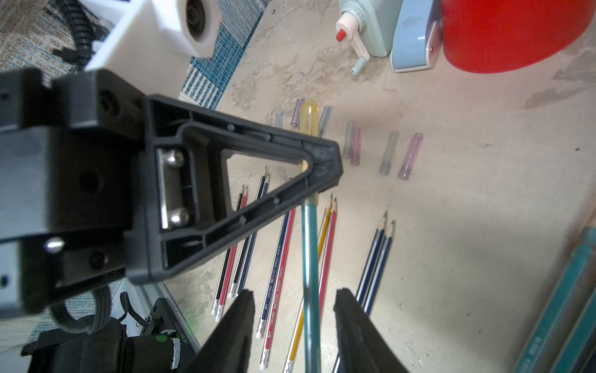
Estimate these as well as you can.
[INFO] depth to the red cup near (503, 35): 17.8cm
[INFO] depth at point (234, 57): 60.4cm
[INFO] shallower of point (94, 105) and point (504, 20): point (94, 105)
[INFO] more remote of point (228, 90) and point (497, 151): point (228, 90)
